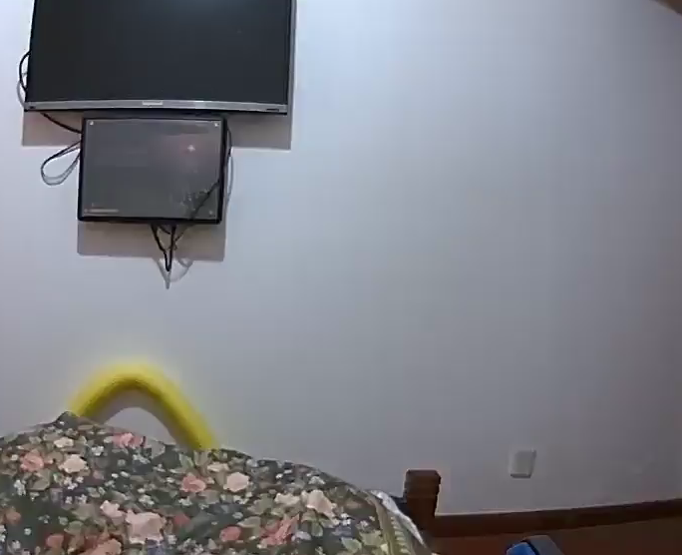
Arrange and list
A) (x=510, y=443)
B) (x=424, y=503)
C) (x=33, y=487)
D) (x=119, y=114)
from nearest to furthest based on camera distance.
(x=33, y=487), (x=424, y=503), (x=119, y=114), (x=510, y=443)

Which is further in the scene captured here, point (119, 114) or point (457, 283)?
point (457, 283)

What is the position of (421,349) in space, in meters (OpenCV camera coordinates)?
(0.246, 0.215, 1.858)

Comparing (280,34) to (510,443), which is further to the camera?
(510,443)

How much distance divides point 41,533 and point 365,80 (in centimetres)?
147.7

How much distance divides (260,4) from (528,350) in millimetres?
1331

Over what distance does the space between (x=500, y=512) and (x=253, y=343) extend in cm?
104.5

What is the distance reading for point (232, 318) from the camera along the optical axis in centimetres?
173.8

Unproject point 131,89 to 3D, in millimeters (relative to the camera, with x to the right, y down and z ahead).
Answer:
(-550, -529, 1561)

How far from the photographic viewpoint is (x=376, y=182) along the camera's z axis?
1790mm

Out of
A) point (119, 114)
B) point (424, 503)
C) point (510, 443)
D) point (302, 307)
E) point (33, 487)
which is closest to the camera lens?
point (33, 487)

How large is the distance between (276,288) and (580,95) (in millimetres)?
1208

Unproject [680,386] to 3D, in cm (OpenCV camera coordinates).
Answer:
(132.9, 36.2, 209.9)

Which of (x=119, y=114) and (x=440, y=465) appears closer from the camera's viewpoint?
(x=119, y=114)

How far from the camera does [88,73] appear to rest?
60.34 inches

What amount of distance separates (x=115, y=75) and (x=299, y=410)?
43.45 inches

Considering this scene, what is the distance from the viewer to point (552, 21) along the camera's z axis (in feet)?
6.151

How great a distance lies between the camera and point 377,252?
1.806 m

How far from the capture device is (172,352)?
1.710m

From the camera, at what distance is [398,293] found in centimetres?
183.0

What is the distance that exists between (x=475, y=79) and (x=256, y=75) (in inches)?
26.65

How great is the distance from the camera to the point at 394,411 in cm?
186.0

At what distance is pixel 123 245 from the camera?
166.2cm
